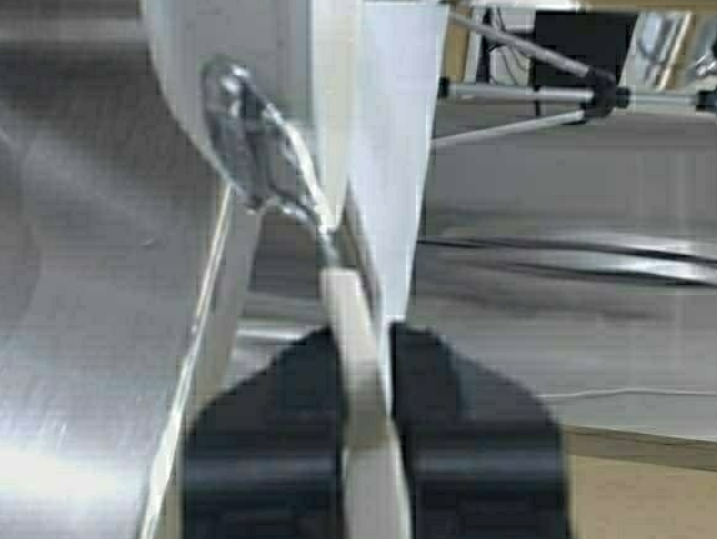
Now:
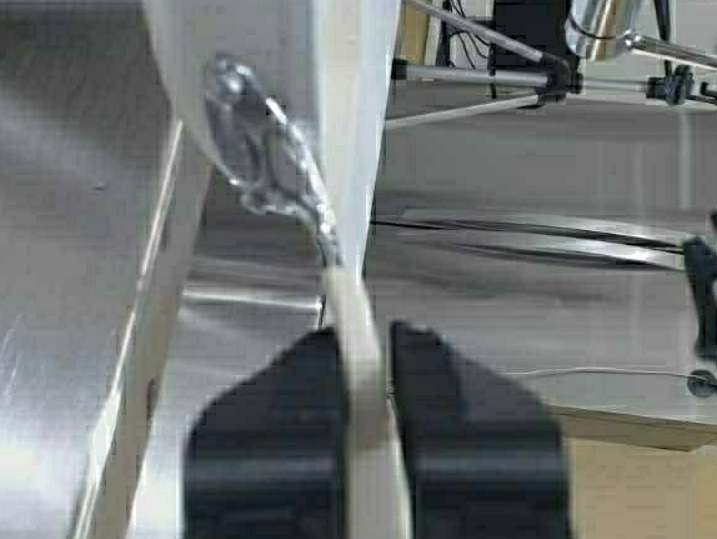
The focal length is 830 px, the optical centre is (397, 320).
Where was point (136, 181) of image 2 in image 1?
[187, 233]
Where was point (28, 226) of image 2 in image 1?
[78, 281]
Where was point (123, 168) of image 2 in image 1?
[173, 219]
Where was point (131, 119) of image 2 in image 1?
[182, 169]
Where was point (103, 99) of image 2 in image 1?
[152, 148]
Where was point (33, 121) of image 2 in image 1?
[82, 172]
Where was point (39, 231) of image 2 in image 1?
[89, 286]
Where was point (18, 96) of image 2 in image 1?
[67, 147]
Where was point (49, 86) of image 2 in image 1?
[99, 136]
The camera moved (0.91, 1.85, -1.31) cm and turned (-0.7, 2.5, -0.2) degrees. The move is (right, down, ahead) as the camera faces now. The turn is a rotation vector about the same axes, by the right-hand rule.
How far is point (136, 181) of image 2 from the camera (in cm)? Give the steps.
Match in image 1: (187, 233)
Lens distortion: small
Without the rotation = (187, 233) rotated by (0.7, -2.5, 0.2) degrees = (148, 221)
Shift in y = 221 - 181 = 40 px
Pixels from centre = 221 - 320 = -99 px
Depth = (focal length * move down - pixels from centre * move ahead) / shift = (830 * 1.85 - (-99) * (-1.31)) / 40 = (1535.5 - 129.69) / 40 = 1405.81 / 40 = 35.1 cm
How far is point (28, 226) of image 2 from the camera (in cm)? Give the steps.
Match in image 1: (78, 281)
Lens distortion: small
Without the rotation = (78, 281) rotated by (0.7, -2.5, 0.2) degrees = (36, 269)
Shift in y = 269 - 226 = 43 px
Pixels from centre = 269 - 320 = -51 px
Depth = (focal length * move down - pixels from centre * move ahead) / shift = (830 * 1.85 - (-51) * (-1.31)) / 43 = (1535.5 - 66.81) / 43 = 1468.69 / 43 = 34.2 cm
